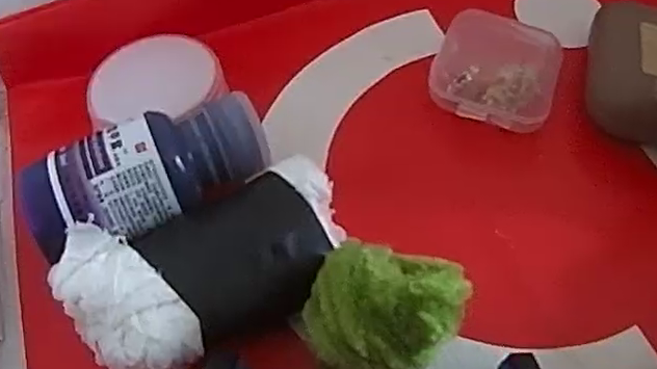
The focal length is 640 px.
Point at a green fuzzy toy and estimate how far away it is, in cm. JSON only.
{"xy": [378, 315], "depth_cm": 10.5}
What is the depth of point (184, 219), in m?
0.130
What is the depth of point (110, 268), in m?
0.120
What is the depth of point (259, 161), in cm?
14.1
